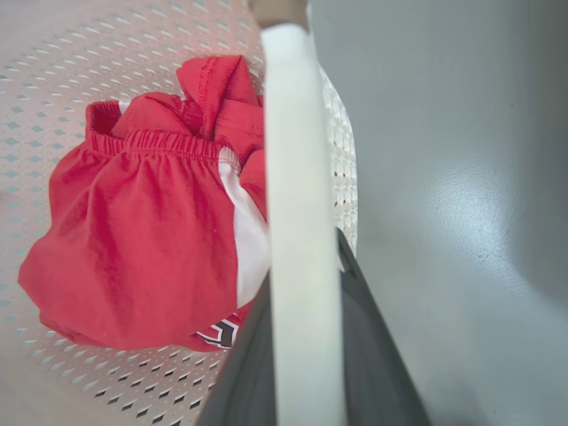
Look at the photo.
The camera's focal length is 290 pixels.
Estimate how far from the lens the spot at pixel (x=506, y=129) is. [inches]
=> 6.6
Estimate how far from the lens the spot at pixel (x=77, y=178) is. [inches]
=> 8.3
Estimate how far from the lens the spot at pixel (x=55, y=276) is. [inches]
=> 6.7
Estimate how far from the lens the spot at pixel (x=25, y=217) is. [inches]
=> 9.1
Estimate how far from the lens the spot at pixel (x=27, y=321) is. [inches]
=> 8.3
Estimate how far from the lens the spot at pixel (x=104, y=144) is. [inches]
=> 7.4
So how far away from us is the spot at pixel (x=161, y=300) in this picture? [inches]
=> 6.2
